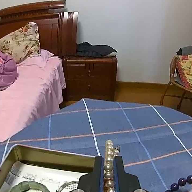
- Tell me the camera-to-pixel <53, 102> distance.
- 1.14 metres.
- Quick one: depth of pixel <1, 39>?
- 1.45 metres.
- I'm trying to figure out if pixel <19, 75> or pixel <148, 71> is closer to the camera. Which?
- Pixel <19, 75>.
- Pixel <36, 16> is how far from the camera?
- 1.56 metres.
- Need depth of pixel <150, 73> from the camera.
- 2.12 metres.
